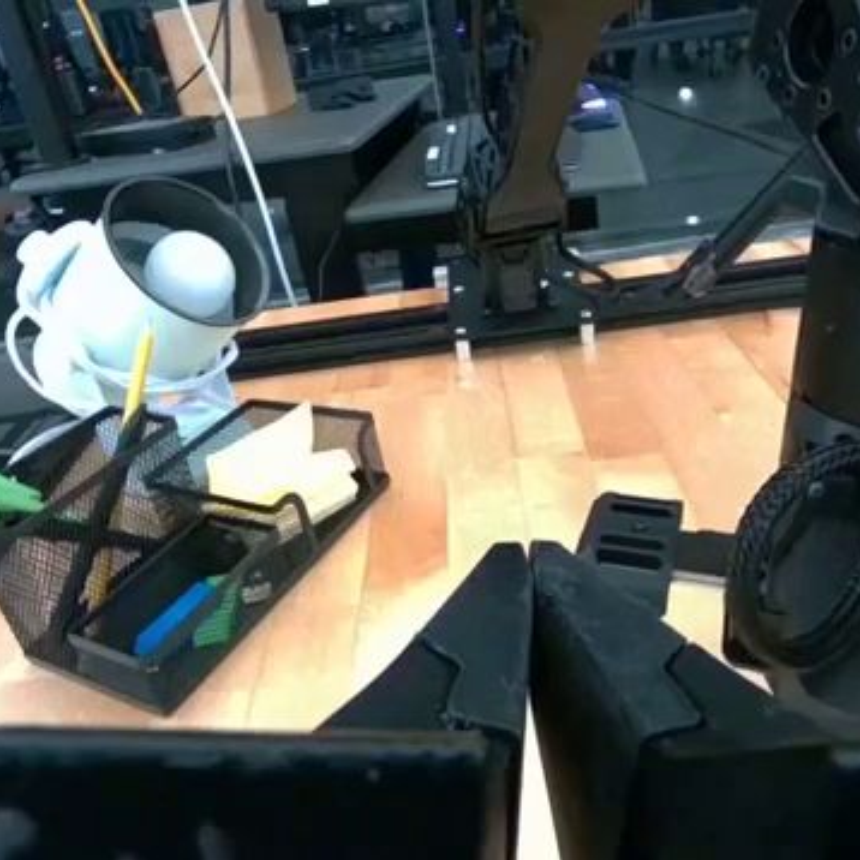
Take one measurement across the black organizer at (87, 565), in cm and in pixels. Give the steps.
Actual span ≈ 14.6 cm
Edges: (82, 423), (273, 606)
Span in pixels = √((273 - 82)² + (606 - 423)²) = 265 px
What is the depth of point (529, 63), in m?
0.447
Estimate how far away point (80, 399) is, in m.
0.496
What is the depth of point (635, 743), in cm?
5.9
